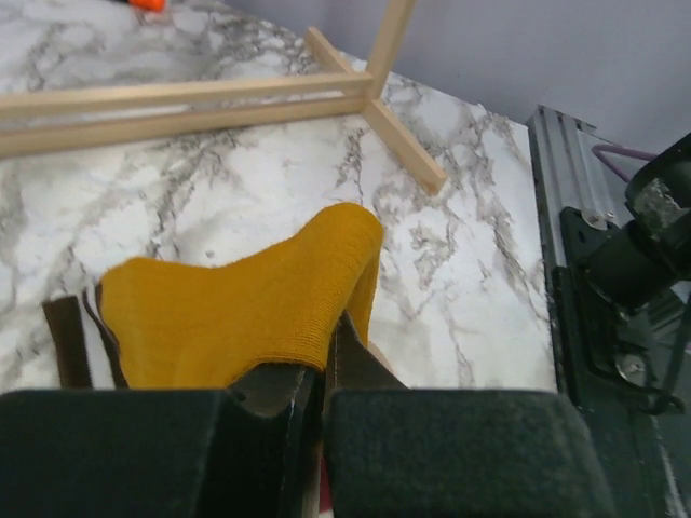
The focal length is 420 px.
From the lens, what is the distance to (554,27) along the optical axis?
51.3 centimetres

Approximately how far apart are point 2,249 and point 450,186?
37.0cm

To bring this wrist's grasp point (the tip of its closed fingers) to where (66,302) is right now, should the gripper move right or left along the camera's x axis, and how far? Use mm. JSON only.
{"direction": "left", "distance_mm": 160}

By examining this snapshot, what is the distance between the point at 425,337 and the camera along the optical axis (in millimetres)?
311

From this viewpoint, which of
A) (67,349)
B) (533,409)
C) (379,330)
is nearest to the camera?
(533,409)

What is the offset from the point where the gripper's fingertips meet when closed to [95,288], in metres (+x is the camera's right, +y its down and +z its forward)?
(-0.148, -0.004, 0.107)

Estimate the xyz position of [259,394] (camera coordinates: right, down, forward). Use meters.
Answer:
(-0.016, 0.023, 0.076)

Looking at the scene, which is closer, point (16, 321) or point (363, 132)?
point (16, 321)

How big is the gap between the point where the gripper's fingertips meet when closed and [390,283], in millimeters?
187

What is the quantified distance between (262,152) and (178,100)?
0.080 meters

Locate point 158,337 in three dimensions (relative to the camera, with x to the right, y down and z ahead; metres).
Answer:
(-0.088, 0.034, 0.195)

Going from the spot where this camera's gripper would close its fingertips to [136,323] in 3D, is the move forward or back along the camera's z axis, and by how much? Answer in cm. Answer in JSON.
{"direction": "forward", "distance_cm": 5.6}

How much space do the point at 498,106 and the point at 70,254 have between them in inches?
21.88

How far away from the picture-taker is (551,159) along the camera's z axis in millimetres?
531

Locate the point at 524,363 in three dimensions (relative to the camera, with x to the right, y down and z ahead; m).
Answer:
(0.134, 0.076, 0.323)

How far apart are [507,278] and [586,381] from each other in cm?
10.2

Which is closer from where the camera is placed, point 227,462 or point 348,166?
point 227,462

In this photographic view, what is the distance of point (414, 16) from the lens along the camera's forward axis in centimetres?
52.8

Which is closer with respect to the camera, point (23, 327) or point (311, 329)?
point (311, 329)

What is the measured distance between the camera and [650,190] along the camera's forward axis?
1.032 ft

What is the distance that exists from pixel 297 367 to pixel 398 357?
0.695ft

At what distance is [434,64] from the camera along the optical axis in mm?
568

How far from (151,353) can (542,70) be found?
0.581 metres

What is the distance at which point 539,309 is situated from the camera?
362mm

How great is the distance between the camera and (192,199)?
0.327m

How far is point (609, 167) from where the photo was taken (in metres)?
0.556

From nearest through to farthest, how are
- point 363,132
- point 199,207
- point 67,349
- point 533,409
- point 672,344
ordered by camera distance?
1. point 533,409
2. point 67,349
3. point 199,207
4. point 672,344
5. point 363,132
